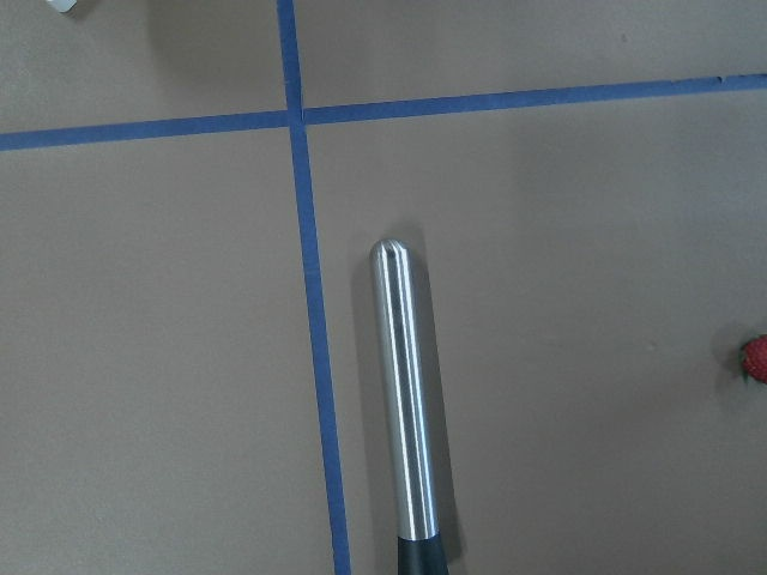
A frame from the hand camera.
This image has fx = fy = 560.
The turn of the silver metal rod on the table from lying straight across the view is 84°.
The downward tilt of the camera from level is 86°.
